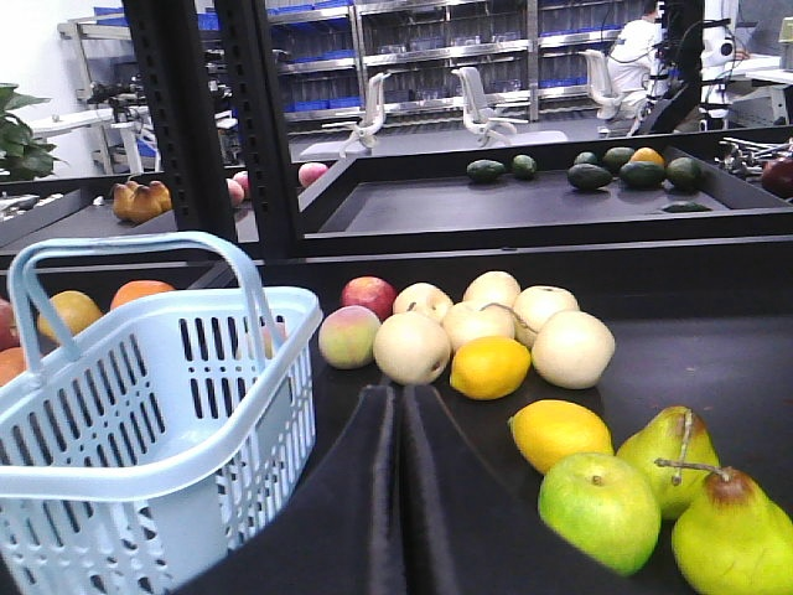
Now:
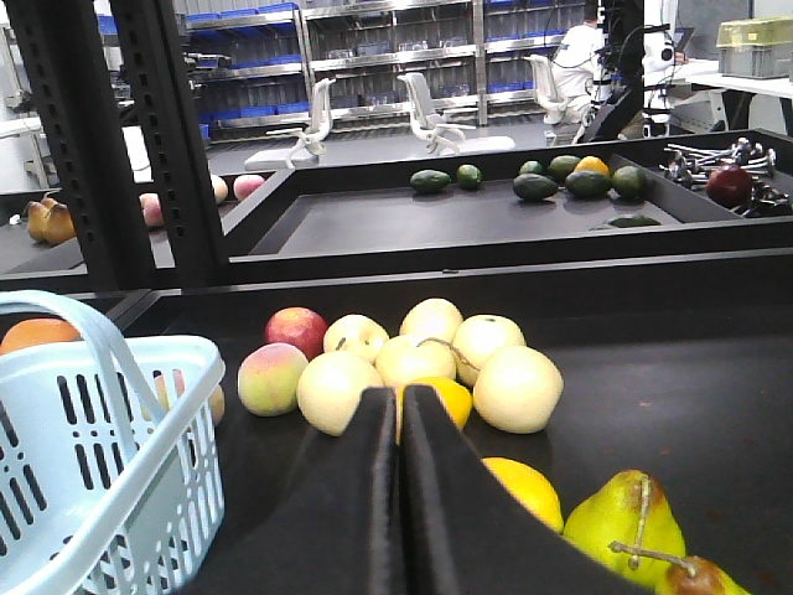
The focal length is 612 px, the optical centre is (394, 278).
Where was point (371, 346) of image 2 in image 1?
[437, 310]
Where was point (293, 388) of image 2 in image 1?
[369, 343]
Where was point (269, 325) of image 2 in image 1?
[345, 291]
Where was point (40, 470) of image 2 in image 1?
[161, 399]
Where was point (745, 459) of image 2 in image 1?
[783, 415]
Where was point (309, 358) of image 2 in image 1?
[382, 319]
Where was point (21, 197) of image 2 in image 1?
[105, 180]
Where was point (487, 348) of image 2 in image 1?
[545, 314]
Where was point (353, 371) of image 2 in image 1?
[423, 329]
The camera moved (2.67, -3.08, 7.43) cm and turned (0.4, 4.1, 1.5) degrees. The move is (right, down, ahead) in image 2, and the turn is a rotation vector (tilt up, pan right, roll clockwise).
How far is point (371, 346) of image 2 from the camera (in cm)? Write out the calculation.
In image 1: (437, 310)
Lens distortion: small
Without the rotation = (437, 310) rotated by (-0.4, -4.1, -1.5) degrees = (394, 314)
Disparity in y = 314 - 346 = -32 px
Pixels from centre = 314 - 278 = 36 px
Depth = (focal length · move down - pixels from centre · move ahead) / disparity = (612 · (-3.08) - 36 · 7.43) / (-32) = (-1884.96 - 267.48) / (-32) = -2152.44 / (-32) = 67.3 cm
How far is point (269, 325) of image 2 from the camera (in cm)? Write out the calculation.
In image 1: (345, 291)
Lens distortion: small
Without the rotation = (345, 291) rotated by (-0.4, -4.1, -1.5) degrees = (301, 297)
Disparity in x = 301 - 269 = 32 px
Pixels from centre = 301 - 394 = -93 px
Depth = (focal length · move right - pixels from centre · move ahead) / disparity = (612 · 2.67 - (-93) · 7.43) / 32 = (1634.04 - (-690.99)) / 32 = 2325.03 / 32 = 72.7 cm
